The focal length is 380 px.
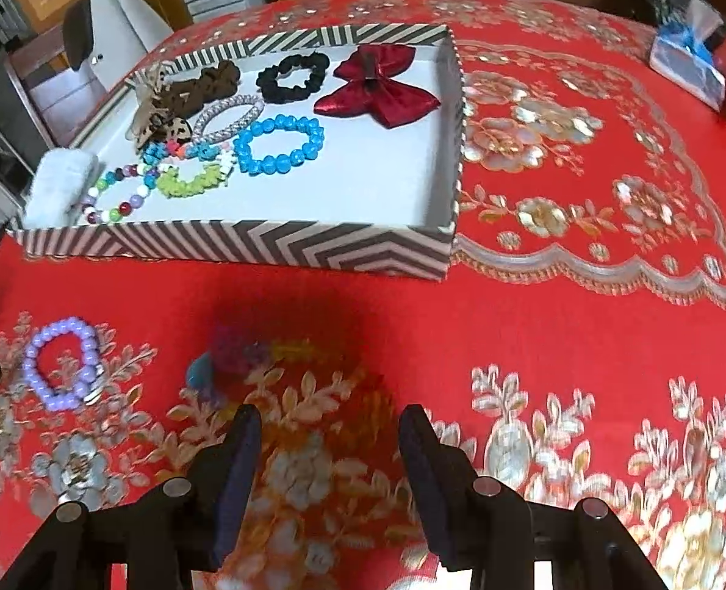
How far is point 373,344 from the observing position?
15.9 centimetres

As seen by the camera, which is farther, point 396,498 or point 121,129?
point 121,129

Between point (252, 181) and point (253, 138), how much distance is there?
0.048 metres

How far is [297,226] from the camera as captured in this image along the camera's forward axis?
148 mm

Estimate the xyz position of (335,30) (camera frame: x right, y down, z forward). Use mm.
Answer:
(-17, -225, 261)

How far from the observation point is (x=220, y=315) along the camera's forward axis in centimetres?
17.4

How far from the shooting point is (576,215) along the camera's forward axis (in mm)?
183

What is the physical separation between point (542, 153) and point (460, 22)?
249mm

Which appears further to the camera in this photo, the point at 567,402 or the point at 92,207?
the point at 92,207

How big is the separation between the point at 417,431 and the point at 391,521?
5.1 cm

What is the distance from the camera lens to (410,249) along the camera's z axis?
0.149 meters

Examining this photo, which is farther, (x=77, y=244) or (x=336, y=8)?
(x=336, y=8)

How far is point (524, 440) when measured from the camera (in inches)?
5.16

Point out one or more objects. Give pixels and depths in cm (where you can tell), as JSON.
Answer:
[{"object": "striped box", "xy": [258, 247], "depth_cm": 16.6}, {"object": "red tablecloth", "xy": [595, 277], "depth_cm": 16.3}, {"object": "multicolored bracelet", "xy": [253, 356]}]

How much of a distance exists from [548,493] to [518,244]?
0.116 m

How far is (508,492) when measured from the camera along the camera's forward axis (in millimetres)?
73

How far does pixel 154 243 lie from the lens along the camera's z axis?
0.177m

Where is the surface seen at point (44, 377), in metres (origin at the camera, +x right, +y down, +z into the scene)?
(-0.196, 0.048, 0.167)
